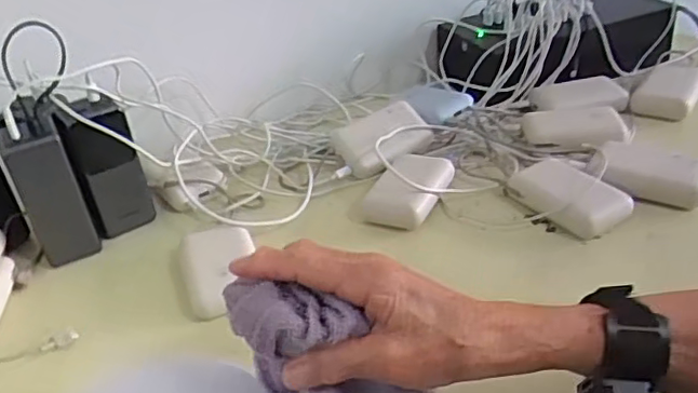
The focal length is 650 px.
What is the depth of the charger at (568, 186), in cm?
60.0
